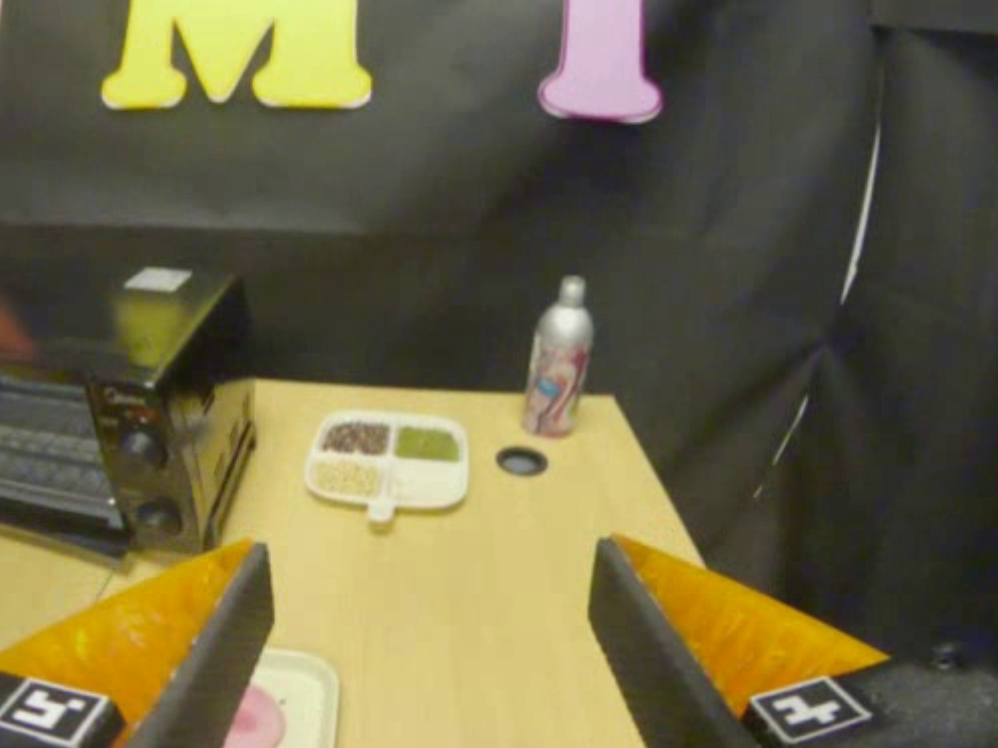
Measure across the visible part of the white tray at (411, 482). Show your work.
Physical size ≈ 16.5 cm
Edges: (303, 468), (467, 468)
Apparent size = 467 - 303 = 164 px
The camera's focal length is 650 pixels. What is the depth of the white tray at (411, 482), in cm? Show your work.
Depth = focal length * physical size / apparent size = 650 * 16.5 / 164 = 65.4 cm
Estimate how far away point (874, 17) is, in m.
0.711
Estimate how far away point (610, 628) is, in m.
0.121
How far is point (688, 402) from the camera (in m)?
0.912
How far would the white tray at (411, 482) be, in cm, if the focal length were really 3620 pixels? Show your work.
Depth = focal length * physical size / apparent size = 3620 * 16.5 / 164 = 364.2 cm
